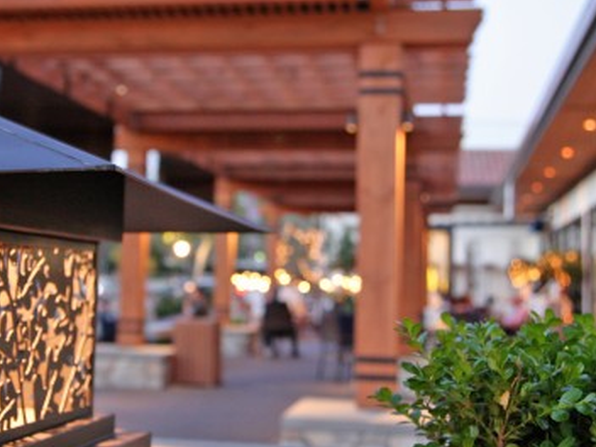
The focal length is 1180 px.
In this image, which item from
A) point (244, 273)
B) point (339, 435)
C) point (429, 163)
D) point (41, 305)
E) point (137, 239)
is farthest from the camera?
point (244, 273)

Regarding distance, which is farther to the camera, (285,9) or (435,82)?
(435,82)

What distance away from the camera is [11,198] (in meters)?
4.93

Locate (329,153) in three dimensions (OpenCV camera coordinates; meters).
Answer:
(0.48, -1.08, 18.18)

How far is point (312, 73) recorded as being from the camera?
12.6m

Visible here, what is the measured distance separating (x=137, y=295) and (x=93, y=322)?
29.8 feet

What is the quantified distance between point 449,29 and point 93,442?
17.2ft

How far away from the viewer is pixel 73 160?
4.36 meters

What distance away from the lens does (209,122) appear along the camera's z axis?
15831mm

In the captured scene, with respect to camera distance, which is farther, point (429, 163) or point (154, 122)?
point (429, 163)

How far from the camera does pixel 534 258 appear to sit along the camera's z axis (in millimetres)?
36920

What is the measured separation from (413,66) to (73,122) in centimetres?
400

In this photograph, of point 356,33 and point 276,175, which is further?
point 276,175

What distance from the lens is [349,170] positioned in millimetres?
21584

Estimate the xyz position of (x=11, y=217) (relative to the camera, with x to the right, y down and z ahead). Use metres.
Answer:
(-1.22, -0.02, 4.95)

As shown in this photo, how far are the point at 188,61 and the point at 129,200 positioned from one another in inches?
224

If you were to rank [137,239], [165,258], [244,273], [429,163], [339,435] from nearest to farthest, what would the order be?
[339,435]
[137,239]
[429,163]
[244,273]
[165,258]

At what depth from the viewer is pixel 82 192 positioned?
592cm

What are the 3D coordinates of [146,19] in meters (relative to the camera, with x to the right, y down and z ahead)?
(-1.35, -1.81, 10.37)

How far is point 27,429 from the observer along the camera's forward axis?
5390 millimetres

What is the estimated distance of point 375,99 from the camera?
32.9 ft

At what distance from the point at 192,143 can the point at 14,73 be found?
541 centimetres

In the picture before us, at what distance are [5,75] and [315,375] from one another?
7.34m
